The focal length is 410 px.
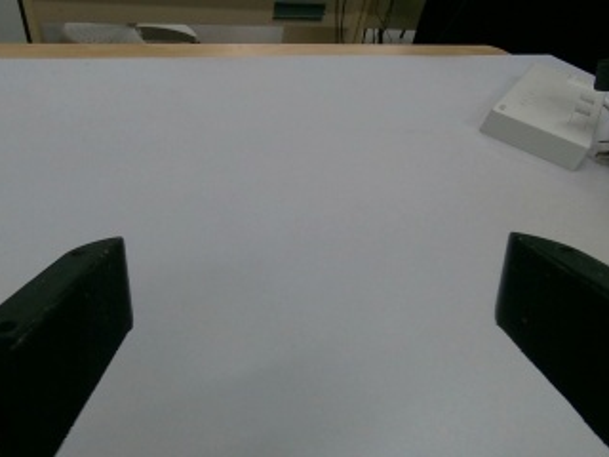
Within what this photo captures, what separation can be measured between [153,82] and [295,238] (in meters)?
0.222

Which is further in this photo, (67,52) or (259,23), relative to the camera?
(259,23)

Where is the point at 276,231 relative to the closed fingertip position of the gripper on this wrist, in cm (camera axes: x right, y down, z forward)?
(-1.7, -0.6, 13.3)

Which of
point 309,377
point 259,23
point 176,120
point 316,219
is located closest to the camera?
point 309,377

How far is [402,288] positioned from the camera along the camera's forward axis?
0.232m

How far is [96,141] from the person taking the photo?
27.8 centimetres

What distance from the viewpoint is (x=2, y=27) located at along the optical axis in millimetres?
1102

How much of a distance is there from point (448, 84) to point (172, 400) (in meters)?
0.466

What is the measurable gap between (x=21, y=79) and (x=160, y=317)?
27.1cm

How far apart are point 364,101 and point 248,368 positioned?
31.0 cm

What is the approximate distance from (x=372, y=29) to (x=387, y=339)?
1558 mm

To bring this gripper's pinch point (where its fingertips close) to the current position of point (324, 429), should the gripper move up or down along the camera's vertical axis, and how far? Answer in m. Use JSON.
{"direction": "down", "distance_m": 0.073}

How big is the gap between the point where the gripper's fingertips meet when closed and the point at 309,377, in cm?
8.8

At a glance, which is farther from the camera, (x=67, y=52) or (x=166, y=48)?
(x=166, y=48)

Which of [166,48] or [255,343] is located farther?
[166,48]

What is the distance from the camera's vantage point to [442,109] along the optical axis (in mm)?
435

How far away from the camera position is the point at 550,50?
91.8 cm

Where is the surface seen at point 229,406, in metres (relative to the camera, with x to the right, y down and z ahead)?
(-0.030, 0.072, 0.164)

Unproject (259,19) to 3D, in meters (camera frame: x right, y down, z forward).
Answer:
(-0.170, -0.785, 1.543)

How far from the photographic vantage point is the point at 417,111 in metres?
0.420

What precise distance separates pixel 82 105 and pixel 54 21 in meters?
1.187

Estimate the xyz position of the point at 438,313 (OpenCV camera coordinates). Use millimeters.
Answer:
(70, 45, 224)

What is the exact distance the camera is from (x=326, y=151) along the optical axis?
32.8 cm

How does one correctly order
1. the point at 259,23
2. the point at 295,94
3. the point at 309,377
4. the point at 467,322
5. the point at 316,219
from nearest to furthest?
the point at 309,377
the point at 467,322
the point at 316,219
the point at 295,94
the point at 259,23

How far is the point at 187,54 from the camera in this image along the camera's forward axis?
18.15 inches

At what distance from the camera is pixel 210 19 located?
1.453m

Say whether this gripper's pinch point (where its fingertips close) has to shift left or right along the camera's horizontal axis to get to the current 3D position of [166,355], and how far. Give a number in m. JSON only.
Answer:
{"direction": "left", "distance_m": 0.060}
